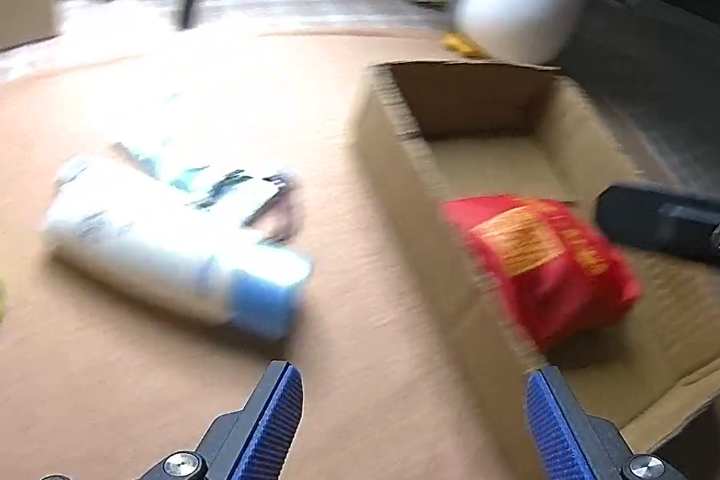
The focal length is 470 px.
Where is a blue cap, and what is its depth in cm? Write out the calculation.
Location: (265, 292)
Endpoints: (252, 332), (279, 247)
Apparent size = √((279 − 252)² + (332 − 247)²) = 89 px
Physical size ≈ 4.3 cm
Depth = focal length × physical size ÷ apparent size = 470 × 4.3 ÷ 89 = 22.7 cm
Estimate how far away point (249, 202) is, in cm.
26.0
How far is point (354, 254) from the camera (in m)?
0.273
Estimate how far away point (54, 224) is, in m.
0.194
